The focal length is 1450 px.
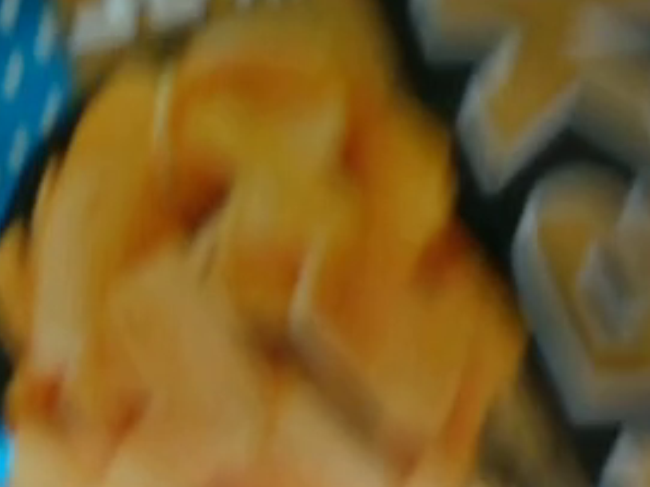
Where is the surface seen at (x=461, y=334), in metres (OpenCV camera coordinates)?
(0.016, 0.011, 0.175)

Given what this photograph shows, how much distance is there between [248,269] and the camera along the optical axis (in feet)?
0.594

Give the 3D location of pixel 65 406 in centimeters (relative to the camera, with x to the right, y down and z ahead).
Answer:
(-3.4, 2.2, 19.0)

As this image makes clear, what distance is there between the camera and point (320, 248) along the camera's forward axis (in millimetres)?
178

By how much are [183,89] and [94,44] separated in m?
0.016

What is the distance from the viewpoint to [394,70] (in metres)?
0.179

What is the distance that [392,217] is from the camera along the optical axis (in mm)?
176

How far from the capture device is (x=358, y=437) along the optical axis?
0.582ft

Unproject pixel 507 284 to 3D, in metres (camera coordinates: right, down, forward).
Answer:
(0.021, 0.005, 0.174)

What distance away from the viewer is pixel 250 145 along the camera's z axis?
0.598 ft

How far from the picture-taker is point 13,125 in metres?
0.196

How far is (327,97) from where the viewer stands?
0.180m

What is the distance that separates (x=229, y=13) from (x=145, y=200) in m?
0.026

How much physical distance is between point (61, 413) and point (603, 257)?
7.2 centimetres

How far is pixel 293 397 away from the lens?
0.587ft

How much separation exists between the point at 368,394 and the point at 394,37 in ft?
0.144

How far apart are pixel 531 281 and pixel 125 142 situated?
5.5 cm

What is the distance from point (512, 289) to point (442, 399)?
0.61 inches
